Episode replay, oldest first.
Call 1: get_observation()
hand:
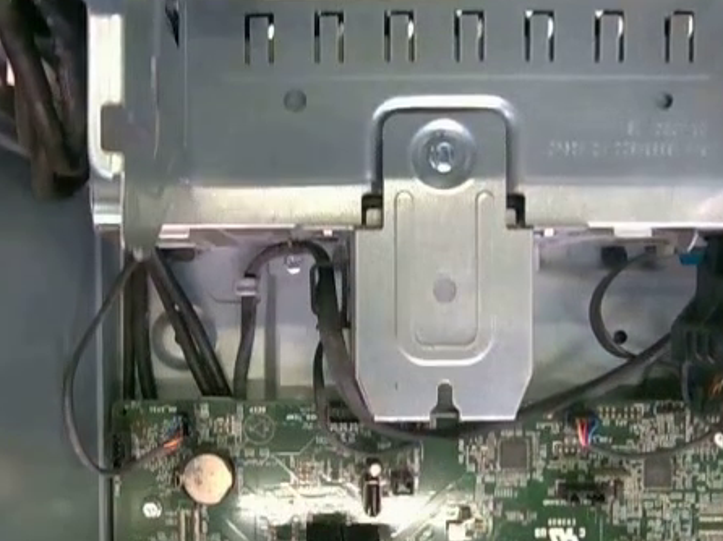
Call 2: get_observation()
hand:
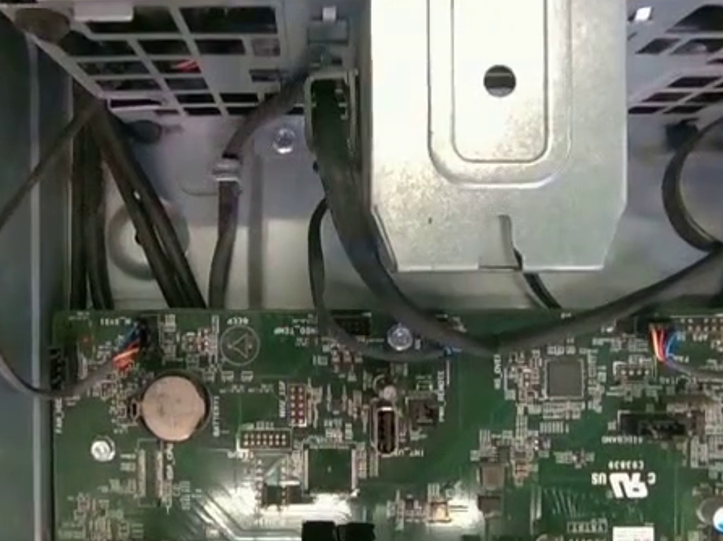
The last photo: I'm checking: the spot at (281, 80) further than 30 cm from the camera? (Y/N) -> N
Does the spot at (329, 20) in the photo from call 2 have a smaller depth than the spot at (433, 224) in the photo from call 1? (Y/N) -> Y
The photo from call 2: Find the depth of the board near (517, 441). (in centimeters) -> About 20.6 cm
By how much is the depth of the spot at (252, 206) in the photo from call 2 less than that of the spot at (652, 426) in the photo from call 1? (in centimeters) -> 4.9 cm
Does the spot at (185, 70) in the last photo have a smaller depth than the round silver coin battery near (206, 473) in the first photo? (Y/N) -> Y
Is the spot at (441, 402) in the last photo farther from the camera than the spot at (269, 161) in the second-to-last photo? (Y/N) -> Y
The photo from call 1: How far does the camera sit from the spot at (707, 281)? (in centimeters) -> About 21.5 cm
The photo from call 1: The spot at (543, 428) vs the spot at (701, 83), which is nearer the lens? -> The spot at (701, 83)
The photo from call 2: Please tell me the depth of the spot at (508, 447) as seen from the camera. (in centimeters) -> About 20.5 cm
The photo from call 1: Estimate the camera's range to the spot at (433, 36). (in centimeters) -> About 18.0 cm
